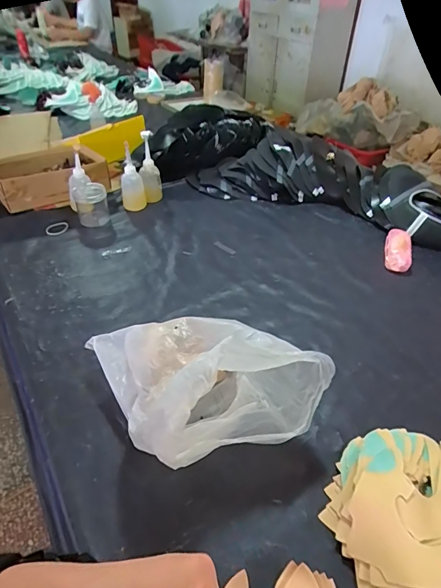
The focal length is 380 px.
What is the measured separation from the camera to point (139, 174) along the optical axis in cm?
104.8

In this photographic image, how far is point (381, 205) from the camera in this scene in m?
1.02

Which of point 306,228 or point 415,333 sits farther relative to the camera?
point 306,228

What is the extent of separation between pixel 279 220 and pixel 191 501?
2.487 ft

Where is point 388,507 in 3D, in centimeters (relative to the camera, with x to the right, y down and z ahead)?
(19.7, 25.1, 45.0)

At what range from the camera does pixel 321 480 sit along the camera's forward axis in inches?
20.52

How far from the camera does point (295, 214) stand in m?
1.09

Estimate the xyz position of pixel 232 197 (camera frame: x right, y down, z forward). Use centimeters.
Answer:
(3.6, -29.0, 115.2)

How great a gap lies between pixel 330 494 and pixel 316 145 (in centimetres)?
92.3

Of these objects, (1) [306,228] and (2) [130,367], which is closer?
(2) [130,367]

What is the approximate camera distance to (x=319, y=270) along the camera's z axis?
34.98 inches

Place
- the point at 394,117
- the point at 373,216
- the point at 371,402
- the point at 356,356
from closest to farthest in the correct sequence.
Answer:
the point at 371,402 < the point at 356,356 < the point at 373,216 < the point at 394,117

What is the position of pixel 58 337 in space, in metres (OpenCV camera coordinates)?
(-0.302, 0.080, 0.713)

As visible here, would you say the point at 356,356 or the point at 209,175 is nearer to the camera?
the point at 356,356

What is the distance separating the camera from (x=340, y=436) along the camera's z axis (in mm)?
571

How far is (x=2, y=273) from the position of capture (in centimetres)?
85.0

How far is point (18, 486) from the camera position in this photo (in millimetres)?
1267

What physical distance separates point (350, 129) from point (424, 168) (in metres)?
0.54

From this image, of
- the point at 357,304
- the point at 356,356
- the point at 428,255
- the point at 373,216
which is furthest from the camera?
the point at 373,216

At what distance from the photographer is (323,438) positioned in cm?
56.2

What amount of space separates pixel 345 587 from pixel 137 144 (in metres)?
1.25

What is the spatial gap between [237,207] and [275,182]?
0.13 m

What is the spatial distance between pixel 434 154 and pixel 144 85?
1.79 metres
